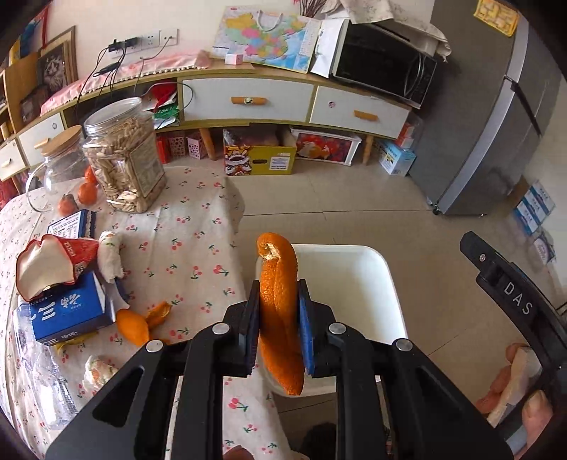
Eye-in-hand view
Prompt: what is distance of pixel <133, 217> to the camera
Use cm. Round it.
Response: 27

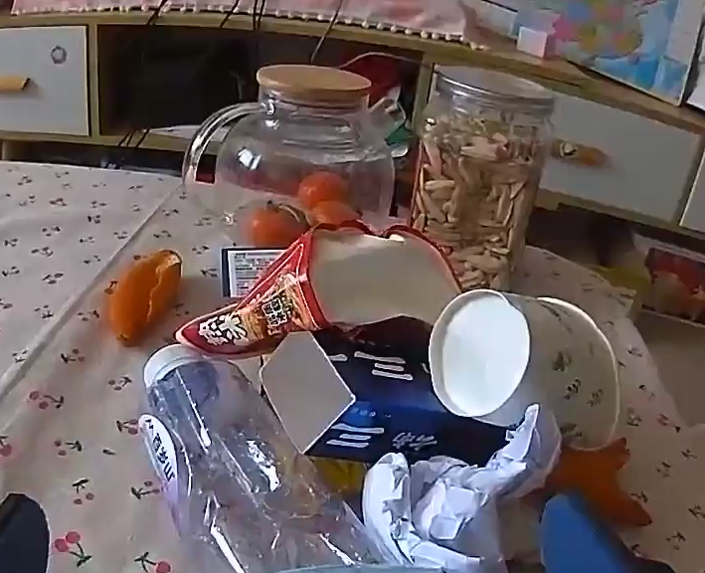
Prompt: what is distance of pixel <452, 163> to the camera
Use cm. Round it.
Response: 40

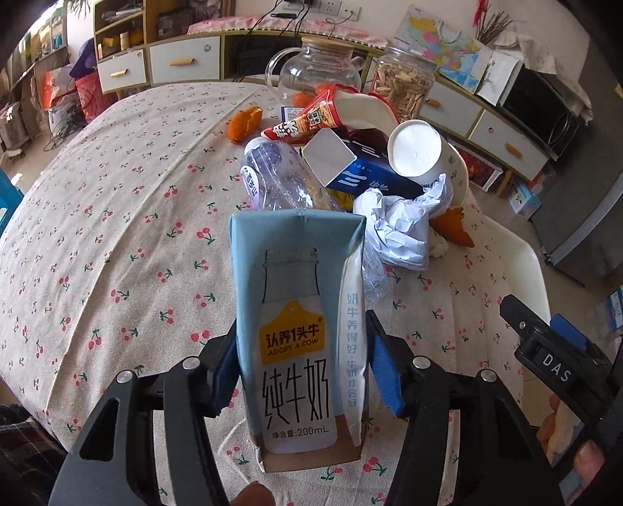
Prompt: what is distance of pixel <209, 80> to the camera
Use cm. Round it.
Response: 72

